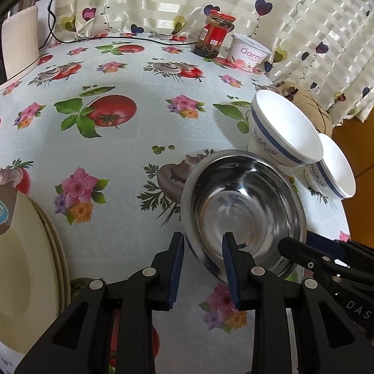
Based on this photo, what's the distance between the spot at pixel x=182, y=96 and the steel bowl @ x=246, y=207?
Straight line: 187 mm.

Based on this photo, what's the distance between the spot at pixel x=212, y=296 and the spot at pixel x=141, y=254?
Straight line: 73 mm.

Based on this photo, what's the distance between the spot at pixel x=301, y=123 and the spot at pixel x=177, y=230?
Straight line: 218 mm.

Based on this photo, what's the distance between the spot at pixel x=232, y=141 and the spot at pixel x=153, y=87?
Straight line: 147 mm.

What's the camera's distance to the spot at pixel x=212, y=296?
I'd say 134 mm.

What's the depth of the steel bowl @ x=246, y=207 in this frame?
173 mm.

